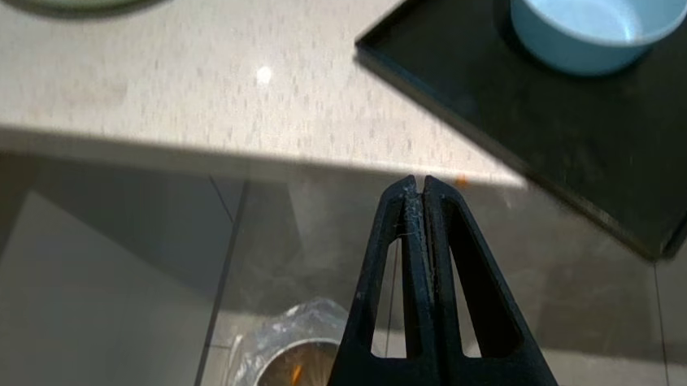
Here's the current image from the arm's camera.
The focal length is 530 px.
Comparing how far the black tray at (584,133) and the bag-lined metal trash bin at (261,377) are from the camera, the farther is the bag-lined metal trash bin.
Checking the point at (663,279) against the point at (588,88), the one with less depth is the point at (588,88).
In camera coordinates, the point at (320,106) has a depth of 373 millimeters.
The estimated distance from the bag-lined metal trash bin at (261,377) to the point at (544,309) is 652 millimeters.
